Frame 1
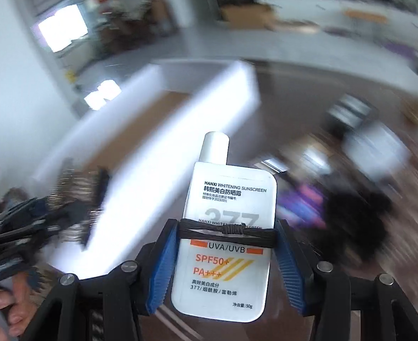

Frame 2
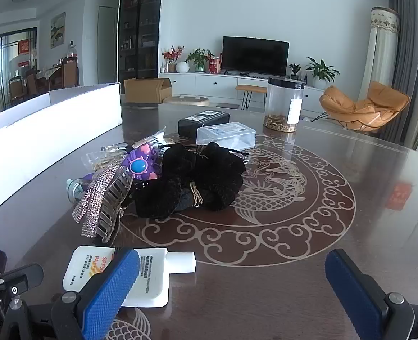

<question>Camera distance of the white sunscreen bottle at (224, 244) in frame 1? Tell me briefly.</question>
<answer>Estimated at 0.3 feet.</answer>
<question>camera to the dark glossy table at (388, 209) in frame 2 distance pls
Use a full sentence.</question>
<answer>The dark glossy table at (388, 209) in frame 2 sits about 0.8 feet away.</answer>
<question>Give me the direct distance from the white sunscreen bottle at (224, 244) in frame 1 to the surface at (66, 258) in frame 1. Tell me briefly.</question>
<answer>Approximately 0.9 feet.</answer>
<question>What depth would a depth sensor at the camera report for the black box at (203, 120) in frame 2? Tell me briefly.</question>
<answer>1.3 feet or so.</answer>
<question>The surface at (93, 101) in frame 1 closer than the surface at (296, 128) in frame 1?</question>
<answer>No</answer>
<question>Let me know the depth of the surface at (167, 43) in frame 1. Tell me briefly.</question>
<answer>Roughly 10.9 feet.</answer>
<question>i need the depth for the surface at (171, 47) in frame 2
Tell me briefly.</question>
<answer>9.7 feet from the camera.</answer>
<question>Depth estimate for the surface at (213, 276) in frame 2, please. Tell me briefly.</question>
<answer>Looks like 0.5 feet.</answer>
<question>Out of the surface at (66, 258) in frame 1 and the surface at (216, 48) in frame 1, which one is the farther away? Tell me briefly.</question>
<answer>The surface at (216, 48) in frame 1 is further.</answer>
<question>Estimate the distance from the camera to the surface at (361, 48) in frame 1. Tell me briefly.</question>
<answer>The surface at (361, 48) in frame 1 sits about 5.2 feet away.</answer>
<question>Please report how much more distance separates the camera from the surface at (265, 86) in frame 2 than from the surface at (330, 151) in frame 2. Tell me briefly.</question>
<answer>Around 7.2 feet, I think.</answer>
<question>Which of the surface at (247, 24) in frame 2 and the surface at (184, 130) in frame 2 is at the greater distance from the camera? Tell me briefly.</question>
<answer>The surface at (247, 24) in frame 2 is further.</answer>
